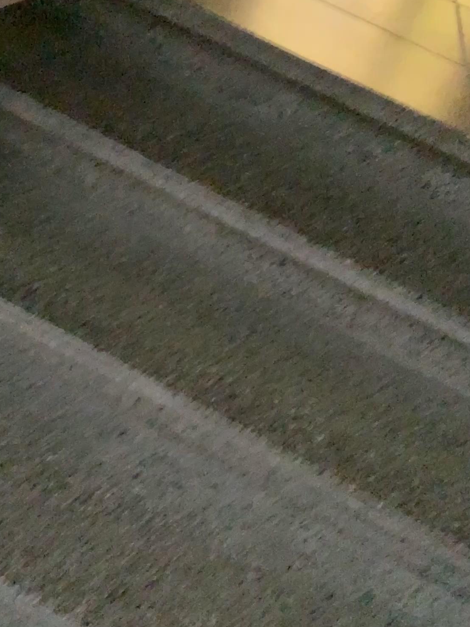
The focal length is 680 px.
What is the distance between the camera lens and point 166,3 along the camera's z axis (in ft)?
4.35

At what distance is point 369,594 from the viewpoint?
108cm

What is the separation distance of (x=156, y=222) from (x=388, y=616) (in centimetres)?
78

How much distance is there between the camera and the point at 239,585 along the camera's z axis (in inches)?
40.2

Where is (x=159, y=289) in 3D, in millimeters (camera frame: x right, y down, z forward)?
(-133, -42, 1190)

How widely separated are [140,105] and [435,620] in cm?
104

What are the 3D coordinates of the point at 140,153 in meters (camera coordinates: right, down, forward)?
(-0.17, -0.28, 1.19)

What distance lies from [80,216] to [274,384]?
48 cm

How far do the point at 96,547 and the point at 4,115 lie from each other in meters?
0.80

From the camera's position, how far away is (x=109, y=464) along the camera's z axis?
43.2 inches

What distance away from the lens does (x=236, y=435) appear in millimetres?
1044

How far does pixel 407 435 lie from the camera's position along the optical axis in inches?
44.3

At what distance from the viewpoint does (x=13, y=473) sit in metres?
1.03

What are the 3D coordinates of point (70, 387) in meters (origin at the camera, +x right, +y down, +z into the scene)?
(-0.29, 0.13, 1.18)

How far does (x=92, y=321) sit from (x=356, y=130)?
25.9 inches

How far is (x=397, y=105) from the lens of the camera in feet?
4.24

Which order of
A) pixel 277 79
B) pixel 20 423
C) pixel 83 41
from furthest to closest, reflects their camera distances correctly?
pixel 83 41 > pixel 277 79 > pixel 20 423

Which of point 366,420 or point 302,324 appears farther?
point 302,324

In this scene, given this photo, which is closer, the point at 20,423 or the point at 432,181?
the point at 20,423

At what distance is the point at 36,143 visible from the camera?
1.25 metres

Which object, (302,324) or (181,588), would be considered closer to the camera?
(181,588)

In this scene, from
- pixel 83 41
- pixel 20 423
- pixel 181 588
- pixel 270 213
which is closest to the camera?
pixel 181 588

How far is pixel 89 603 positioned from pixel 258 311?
0.56 meters
